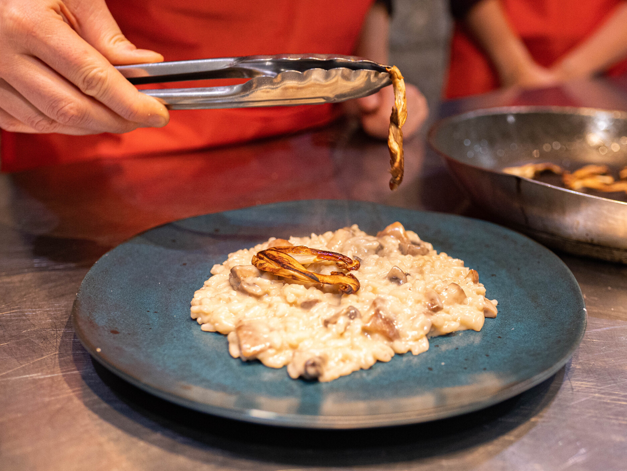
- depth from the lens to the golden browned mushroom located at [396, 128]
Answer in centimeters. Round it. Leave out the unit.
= 46
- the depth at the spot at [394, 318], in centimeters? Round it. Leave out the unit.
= 39
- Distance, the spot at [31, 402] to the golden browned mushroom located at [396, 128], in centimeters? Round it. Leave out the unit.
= 25
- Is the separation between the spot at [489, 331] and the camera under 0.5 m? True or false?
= True
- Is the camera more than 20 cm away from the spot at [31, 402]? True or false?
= True
